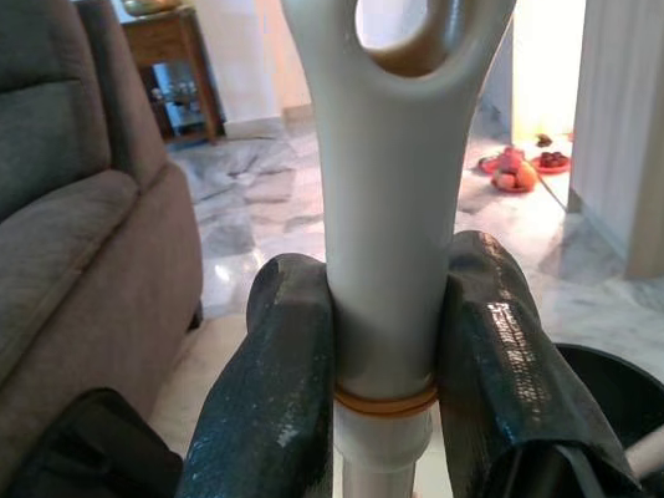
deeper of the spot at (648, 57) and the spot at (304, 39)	The spot at (648, 57).
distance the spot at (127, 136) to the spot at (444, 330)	101 cm.
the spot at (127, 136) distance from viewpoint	98 cm.
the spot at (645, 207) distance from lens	110 cm.
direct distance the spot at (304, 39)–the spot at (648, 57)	117 cm.
